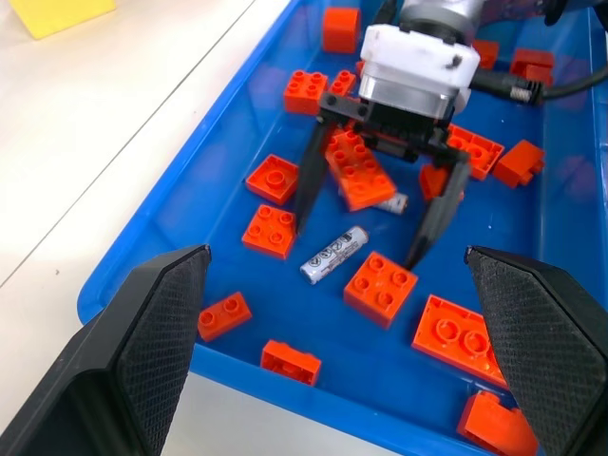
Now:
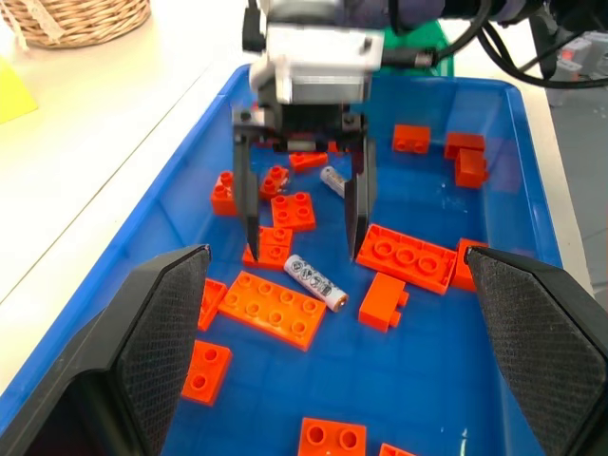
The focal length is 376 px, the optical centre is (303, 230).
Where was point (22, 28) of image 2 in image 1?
out of view
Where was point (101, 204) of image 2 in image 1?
[181, 97]
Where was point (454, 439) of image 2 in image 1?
hidden
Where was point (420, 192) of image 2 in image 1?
[482, 104]
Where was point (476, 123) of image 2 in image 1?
[548, 40]
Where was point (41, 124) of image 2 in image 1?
[120, 24]
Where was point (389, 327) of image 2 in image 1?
hidden
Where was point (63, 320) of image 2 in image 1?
[174, 167]
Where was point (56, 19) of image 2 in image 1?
out of view
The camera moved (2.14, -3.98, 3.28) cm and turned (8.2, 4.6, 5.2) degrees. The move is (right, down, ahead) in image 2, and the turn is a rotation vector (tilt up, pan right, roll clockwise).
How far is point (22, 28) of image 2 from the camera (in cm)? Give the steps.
Same point in image 1: out of view, so can't triangulate
Depth: about 47.9 cm
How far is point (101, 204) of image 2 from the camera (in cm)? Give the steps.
Same point in image 1: (181, 97)
Lens distortion: small
Without the rotation = (181, 97) rotated by (-8.2, -4.6, -5.2) degrees = (143, 165)
Disparity in x = 143 - 101 = 42 px
Pixels from centre = 143 - 303 = -160 px
Depth = (focal length * move right - pixels from centre * move ahead) / disparity = (376 * 2.14 - (-160) * 3.28) / 42 = (804.64 - (-524.8)) / 42 = 1329.44 / 42 = 31.7 cm
